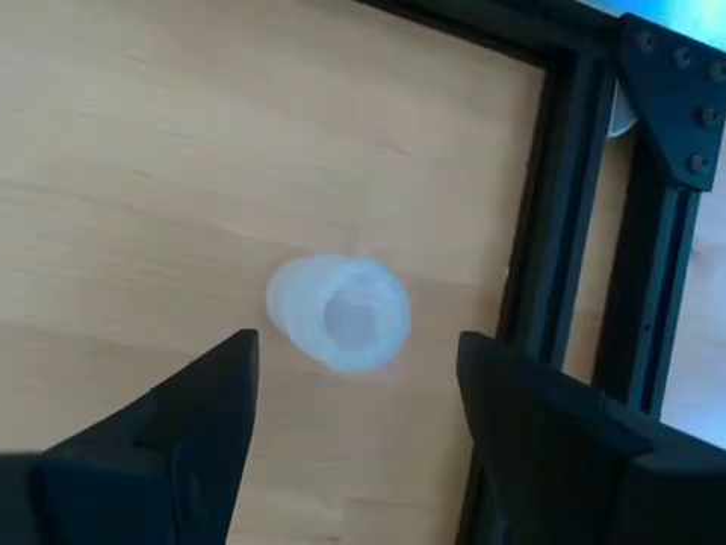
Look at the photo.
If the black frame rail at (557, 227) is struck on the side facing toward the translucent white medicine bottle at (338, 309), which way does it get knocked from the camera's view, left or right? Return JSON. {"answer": "right"}
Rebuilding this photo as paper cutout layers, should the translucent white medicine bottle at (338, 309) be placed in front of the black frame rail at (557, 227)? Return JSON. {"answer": "yes"}
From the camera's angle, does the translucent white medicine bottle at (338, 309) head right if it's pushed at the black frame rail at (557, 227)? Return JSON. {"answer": "yes"}
